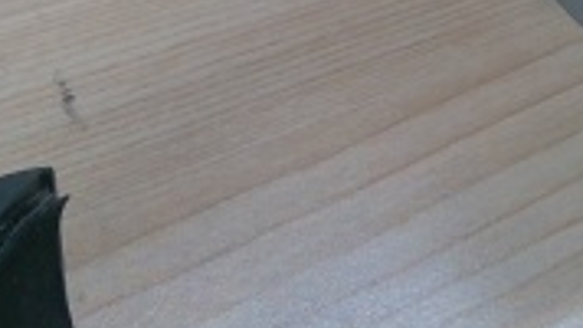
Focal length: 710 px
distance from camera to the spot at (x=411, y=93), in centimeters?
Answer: About 16.8 cm.
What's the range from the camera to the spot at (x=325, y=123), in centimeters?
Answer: 16.4 cm from the camera.
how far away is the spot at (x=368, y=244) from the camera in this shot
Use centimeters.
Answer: Somewhere near 14.8 cm.
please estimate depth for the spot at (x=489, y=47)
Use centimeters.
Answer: 17.5 cm or so.
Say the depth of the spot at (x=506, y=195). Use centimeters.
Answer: Looks like 15.4 cm.
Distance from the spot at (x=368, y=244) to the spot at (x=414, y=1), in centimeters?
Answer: Around 6.9 cm.
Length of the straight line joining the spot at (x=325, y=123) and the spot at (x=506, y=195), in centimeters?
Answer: That's roughly 4.2 cm.
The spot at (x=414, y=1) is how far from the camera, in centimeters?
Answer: It's about 18.2 cm away.
